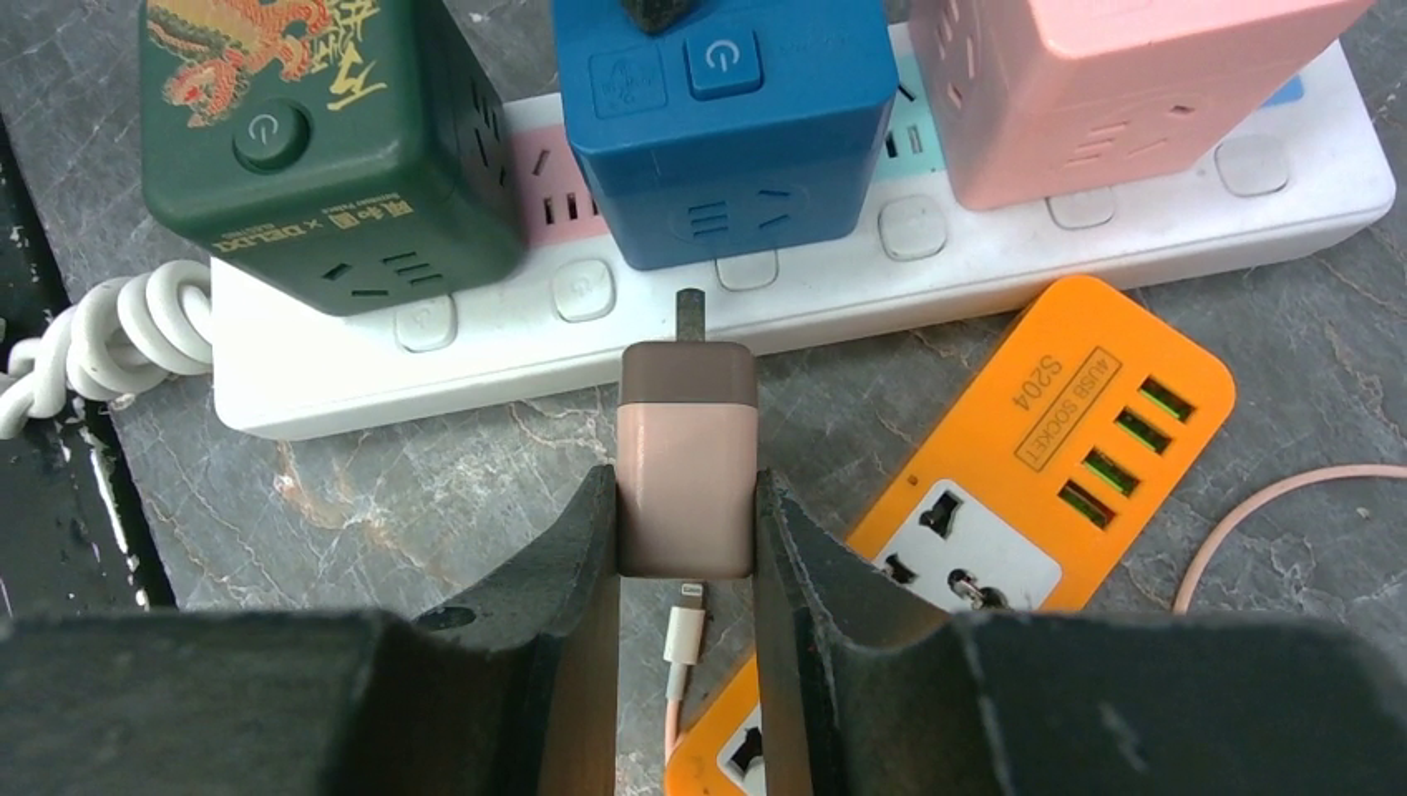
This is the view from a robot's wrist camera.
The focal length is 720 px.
[request] The green cube socket near 324,125 is where the blue cube socket near 725,111 has to end up. Which way does it move, left or right?
[1] left
[2] right
[reply] 1
[request] Compared with the green cube socket near 324,125, is the plug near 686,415 further right or left in the photo?
[1] left
[2] right
[reply] 2
[request] For the white power strip near 525,339 to reach the location of the blue cube socket near 725,111, what distances along the camera's left/right, up/down and forward/back are needed?
[1] left by 4.9 centimeters, down by 3.5 centimeters and back by 5.7 centimeters
[2] left by 4.9 centimeters, up by 3.5 centimeters and back by 5.7 centimeters
[3] right by 4.9 centimeters, down by 3.5 centimeters and back by 5.7 centimeters
[4] right by 4.9 centimeters, up by 3.5 centimeters and back by 5.7 centimeters
[reply] 4
[request] For grasp planning: is the width of the plug less than 6 centimeters?
[1] Yes
[2] No
[reply] 1
[request] In this photo, with respect to the orange USB socket near 1004,523, does the white power strip appear left or right?
[1] right
[2] left
[reply] 2
[request] which way does the blue cube socket near 725,111 move in the image to get to the plug, up or down?
[1] down
[2] up
[reply] 1
[request] Relative to the white power strip, is the orange USB socket near 1004,523 up or down in the image?
[1] up
[2] down
[reply] 2
